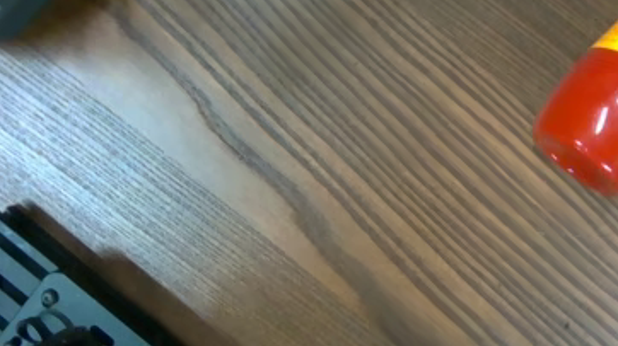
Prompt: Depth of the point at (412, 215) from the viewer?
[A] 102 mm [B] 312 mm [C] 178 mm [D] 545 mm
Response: [B]

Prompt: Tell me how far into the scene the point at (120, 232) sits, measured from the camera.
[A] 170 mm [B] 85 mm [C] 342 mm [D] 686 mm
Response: [C]

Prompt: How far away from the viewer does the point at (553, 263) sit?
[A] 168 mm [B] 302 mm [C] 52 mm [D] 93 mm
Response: [B]

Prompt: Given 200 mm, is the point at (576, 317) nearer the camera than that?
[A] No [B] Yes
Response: [A]

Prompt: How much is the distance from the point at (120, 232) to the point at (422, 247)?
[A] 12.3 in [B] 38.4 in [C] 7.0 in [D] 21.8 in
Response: [C]

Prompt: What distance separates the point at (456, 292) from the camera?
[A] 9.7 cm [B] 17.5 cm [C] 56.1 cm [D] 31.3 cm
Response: [D]

